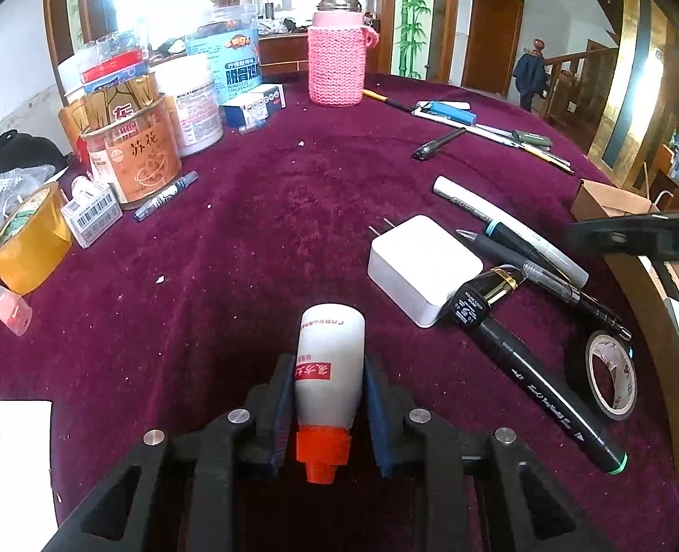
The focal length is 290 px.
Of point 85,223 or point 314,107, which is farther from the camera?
point 314,107

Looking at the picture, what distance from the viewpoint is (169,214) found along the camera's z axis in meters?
0.19

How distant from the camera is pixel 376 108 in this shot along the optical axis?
0.35 metres

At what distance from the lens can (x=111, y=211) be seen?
0.597 feet

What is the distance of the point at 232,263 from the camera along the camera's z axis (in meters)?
0.16

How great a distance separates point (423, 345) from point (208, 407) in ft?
0.34

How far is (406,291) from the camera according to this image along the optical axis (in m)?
0.14

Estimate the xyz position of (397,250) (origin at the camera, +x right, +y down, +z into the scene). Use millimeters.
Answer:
(29, -13, 142)

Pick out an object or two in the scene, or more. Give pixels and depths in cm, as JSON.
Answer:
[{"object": "black marker", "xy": [544, 391], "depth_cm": 10.4}, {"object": "white charger", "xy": [420, 269], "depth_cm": 13.4}, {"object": "white glue bottle", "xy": [329, 367], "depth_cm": 9.8}, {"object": "orange tin", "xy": [132, 162], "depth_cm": 17.1}, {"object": "pink knitted holder", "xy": [336, 63], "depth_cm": 29.6}, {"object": "maroon cloth", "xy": [249, 240], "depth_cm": 17.5}]

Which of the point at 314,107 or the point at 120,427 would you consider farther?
the point at 314,107

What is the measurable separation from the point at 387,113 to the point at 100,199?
13.64 inches

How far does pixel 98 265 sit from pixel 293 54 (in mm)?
1012

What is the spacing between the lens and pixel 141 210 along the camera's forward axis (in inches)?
7.39

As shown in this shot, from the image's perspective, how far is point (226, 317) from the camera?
0.14 metres

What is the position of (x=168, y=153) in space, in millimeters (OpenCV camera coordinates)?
(-143, -106, 197)

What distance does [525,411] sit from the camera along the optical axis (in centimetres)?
11.0

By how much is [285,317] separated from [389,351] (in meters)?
0.05
